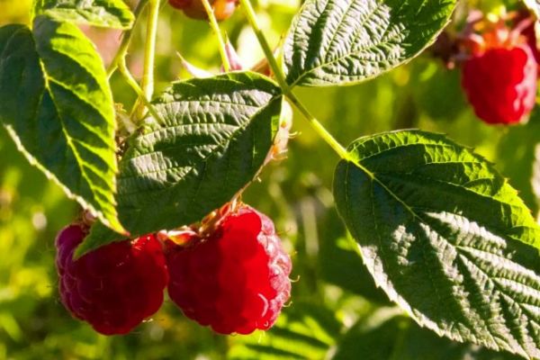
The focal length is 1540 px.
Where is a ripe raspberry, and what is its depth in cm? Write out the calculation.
Location: (232, 274)
Edge pixels: (184, 312), (278, 238)
Apparent span = √((278 − 184)² + (312 − 238)²) = 120 px
True span ≈ 2.0 cm
Depth = focal length × true span / apparent span = 1540 × 2.0 / 120 = 25.7 cm
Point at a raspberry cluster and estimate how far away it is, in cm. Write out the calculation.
Location: (189, 269)
Edge pixels: (59, 282), (290, 269)
Apparent span = √((290 − 59)² + (282 − 269)²) = 231 px
True span ≈ 3.7 cm
Depth = focal length × true span / apparent span = 1540 × 3.7 / 231 = 24.7 cm
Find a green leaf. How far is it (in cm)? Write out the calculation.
Location: (194, 152)
Edge pixels: (77, 253), (270, 80)
Apparent span = √((270 − 77)² + (253 − 80)²) = 259 px
True span ≈ 3.9 cm
Depth = focal length × true span / apparent span = 1540 × 3.9 / 259 = 23.2 cm
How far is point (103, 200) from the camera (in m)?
0.21
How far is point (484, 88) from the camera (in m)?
0.34
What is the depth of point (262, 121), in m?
0.23
